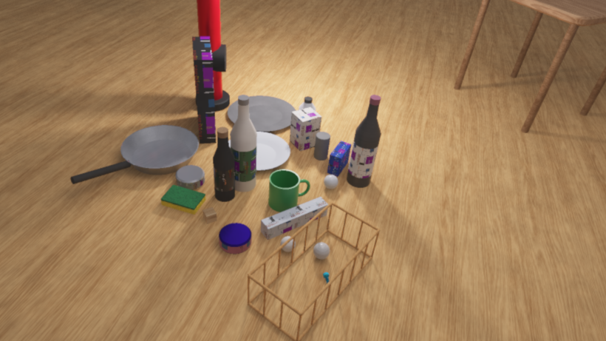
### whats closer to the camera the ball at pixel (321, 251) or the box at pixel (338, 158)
the ball

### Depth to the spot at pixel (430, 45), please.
about 2.38 meters

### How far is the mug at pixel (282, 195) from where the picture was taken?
about 1.20 meters

